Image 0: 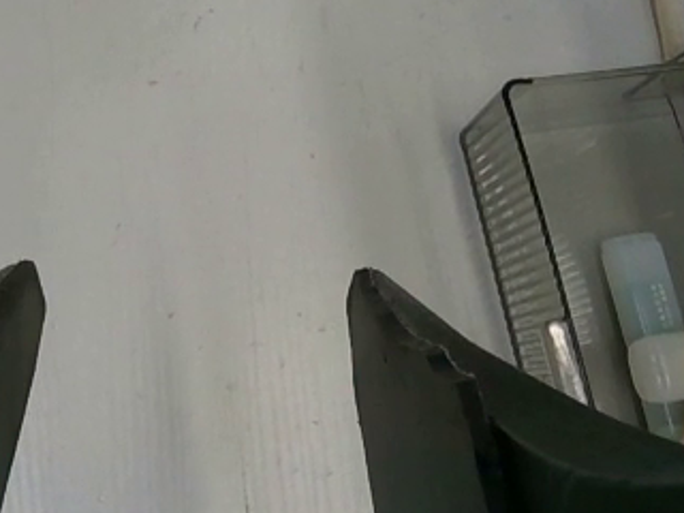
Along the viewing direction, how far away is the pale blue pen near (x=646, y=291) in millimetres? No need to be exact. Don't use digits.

three hundred thirty-two millimetres

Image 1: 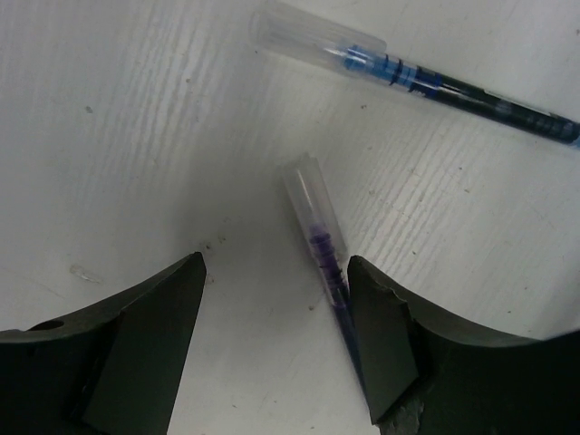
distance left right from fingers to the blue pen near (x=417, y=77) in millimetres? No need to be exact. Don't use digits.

right fifty-two millimetres

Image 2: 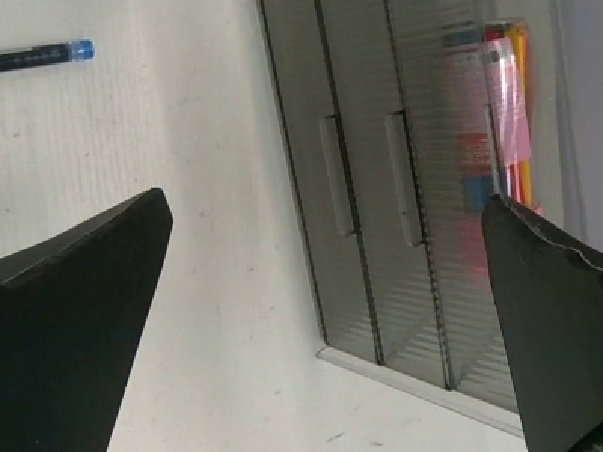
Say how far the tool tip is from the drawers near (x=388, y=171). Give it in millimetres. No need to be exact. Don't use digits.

one hundred eighty millimetres

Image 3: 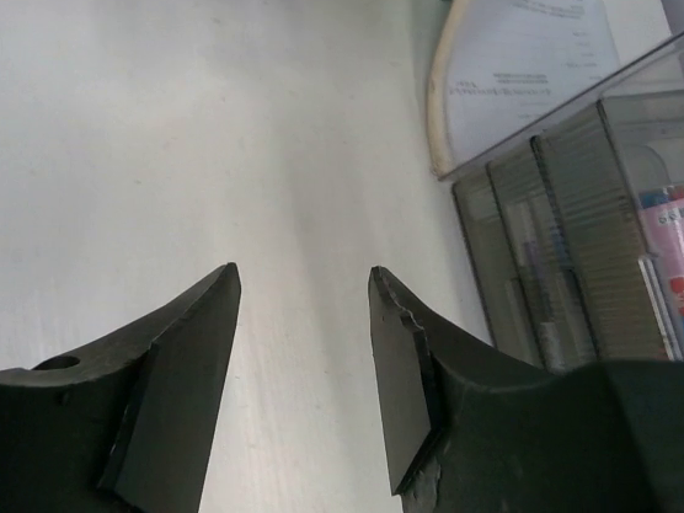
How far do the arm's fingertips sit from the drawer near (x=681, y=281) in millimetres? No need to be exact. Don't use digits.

two hundred thirteen millimetres

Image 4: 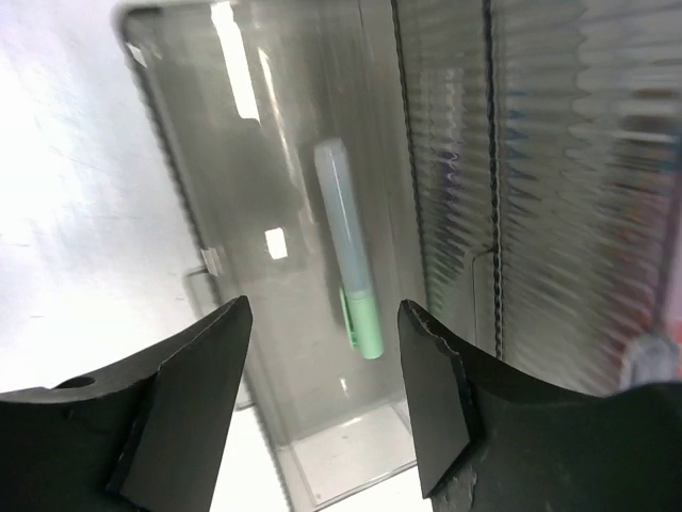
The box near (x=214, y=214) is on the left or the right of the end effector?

left

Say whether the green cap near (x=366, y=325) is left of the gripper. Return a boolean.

false

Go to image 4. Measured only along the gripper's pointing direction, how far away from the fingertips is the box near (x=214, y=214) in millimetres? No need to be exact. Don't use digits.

sixty-two millimetres

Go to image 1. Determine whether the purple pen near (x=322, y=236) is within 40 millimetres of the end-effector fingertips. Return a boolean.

true

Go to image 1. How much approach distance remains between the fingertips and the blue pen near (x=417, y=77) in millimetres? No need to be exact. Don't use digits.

forty-one millimetres

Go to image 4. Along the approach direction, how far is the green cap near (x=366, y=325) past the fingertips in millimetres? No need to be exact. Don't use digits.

forty millimetres

